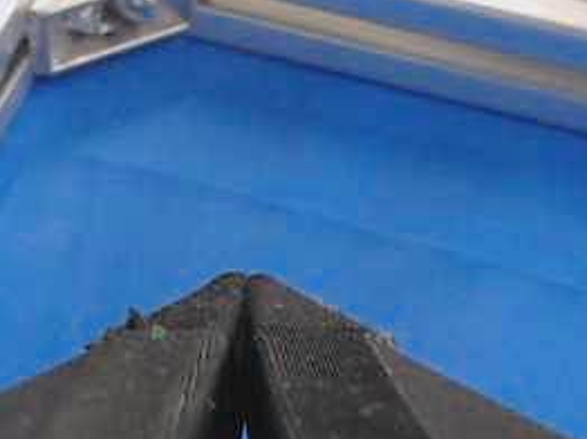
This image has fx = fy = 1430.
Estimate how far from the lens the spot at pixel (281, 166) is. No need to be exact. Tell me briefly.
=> Roughly 31 cm from the viewpoint.
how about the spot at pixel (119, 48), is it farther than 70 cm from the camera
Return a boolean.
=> False
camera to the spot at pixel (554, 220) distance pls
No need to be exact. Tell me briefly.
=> It's 31 cm away.
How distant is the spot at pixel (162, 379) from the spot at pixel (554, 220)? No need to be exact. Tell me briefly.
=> Roughly 21 cm in a straight line.
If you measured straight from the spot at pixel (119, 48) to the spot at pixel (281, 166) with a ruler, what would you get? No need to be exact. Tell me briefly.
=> That's roughly 5 cm.
